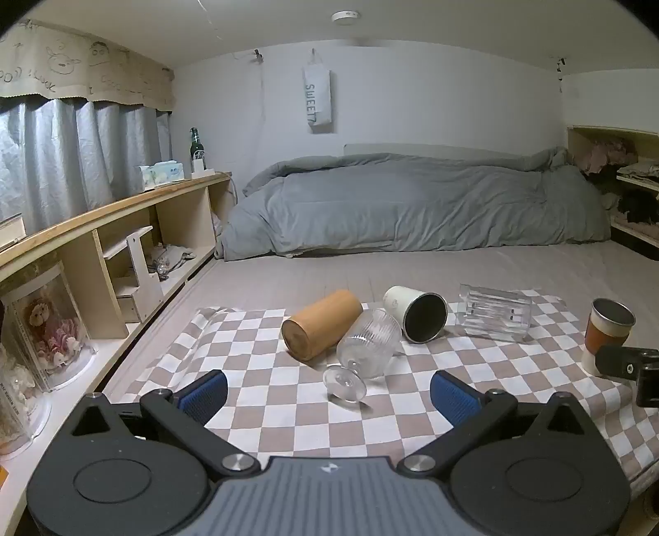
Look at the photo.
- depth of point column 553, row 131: 125.1 cm
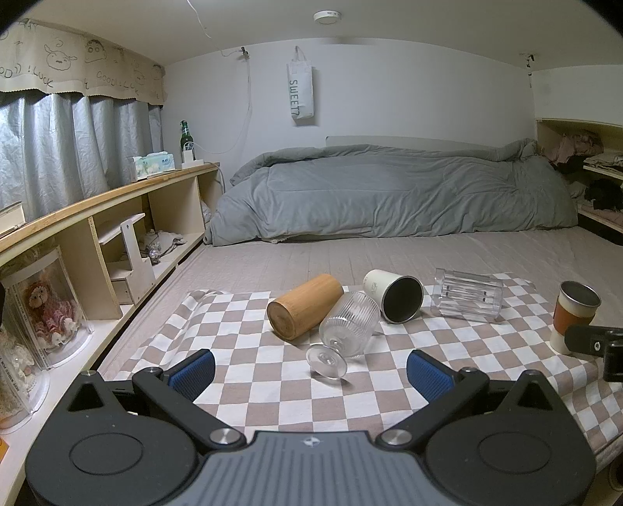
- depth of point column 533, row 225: 108.1 cm
